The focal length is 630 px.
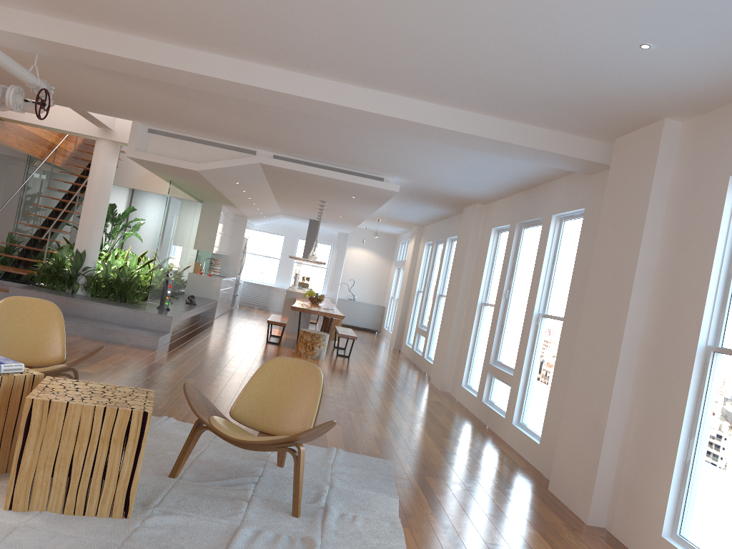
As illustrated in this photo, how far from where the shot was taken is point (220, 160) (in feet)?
26.4

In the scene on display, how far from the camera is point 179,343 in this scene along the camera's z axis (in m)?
8.63

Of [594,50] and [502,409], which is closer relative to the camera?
[594,50]

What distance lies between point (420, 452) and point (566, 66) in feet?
10.6

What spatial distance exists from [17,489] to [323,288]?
15.2 meters

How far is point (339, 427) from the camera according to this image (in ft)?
18.5

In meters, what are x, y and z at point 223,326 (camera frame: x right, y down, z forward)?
(-2.63, 0.95, 11.67)

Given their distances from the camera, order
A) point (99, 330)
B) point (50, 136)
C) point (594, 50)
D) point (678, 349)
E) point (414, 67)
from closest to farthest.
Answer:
point (594, 50) < point (678, 349) < point (414, 67) < point (99, 330) < point (50, 136)

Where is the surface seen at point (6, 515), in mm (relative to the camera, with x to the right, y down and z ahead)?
(-1586, 1065, 2799)

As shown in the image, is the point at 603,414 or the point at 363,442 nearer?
the point at 603,414

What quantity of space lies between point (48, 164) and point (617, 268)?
996 cm

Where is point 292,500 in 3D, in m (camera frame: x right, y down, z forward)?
(-0.43, 1.30, 3.65)

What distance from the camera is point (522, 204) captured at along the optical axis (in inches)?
290

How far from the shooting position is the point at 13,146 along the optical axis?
9.43 meters

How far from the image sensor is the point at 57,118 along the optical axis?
880cm

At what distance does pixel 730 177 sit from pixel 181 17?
356 centimetres

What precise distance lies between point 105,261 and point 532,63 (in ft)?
26.1

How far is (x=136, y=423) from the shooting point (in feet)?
9.80

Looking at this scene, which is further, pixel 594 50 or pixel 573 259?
pixel 573 259

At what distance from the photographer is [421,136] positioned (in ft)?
17.7

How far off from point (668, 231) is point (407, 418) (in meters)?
3.39

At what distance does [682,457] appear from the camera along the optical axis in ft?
12.1

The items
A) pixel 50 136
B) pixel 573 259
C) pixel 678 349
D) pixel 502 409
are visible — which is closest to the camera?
pixel 678 349
